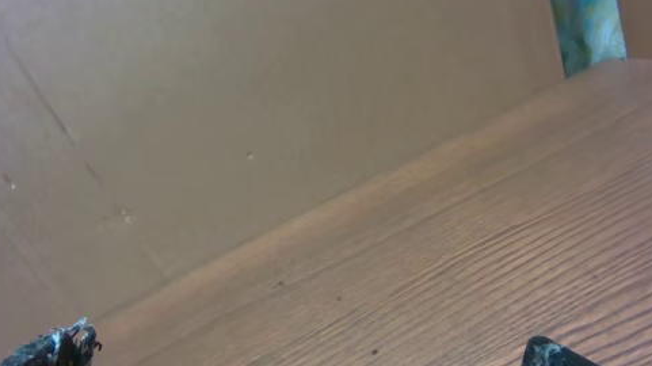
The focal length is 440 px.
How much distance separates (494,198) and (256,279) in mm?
286

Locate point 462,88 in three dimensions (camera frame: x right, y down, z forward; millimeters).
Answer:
(196, -135, 643)

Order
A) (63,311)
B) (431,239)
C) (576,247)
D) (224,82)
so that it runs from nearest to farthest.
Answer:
(576,247), (431,239), (224,82), (63,311)

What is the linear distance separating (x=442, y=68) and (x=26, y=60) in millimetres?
539

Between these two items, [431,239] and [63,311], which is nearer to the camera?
[431,239]

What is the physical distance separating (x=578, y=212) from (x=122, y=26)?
1.766ft

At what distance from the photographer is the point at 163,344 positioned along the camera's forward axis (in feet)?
1.598

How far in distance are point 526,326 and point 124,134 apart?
507 millimetres

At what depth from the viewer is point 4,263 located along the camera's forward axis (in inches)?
22.72

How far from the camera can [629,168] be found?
418 mm

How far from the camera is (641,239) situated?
1.105 ft

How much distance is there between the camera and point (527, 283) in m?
0.345

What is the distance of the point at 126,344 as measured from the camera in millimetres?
521

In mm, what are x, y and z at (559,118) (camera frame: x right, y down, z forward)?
(294, -81, 567)

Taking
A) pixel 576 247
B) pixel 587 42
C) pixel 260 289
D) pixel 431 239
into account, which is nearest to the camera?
pixel 576 247

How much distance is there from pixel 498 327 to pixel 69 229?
21.46 inches

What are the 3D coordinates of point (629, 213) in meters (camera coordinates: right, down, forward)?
(0.248, 0.025, 0.366)

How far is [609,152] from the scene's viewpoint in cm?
45.4

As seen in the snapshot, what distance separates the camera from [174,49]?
1.810ft

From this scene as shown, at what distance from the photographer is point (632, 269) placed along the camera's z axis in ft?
1.038

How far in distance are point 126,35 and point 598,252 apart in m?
0.548

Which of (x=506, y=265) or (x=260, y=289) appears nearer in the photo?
(x=506, y=265)

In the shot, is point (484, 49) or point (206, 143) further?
point (484, 49)
